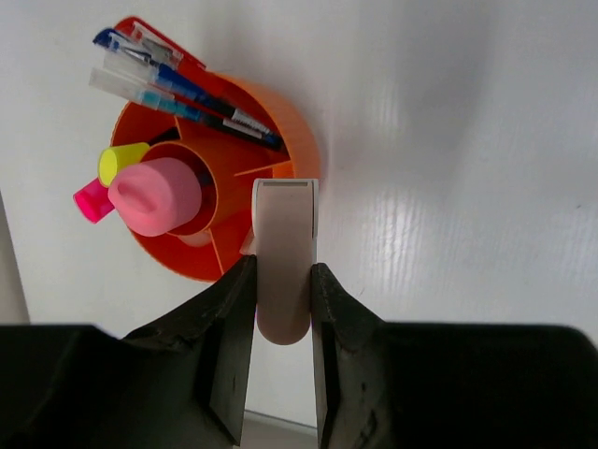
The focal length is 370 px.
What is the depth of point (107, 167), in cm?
22.6
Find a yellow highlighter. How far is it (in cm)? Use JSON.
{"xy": [115, 158], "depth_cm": 22.3}
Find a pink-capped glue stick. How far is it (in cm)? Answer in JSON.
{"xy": [154, 195], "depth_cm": 19.8}
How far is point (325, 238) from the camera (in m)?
0.340
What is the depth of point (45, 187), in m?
0.425
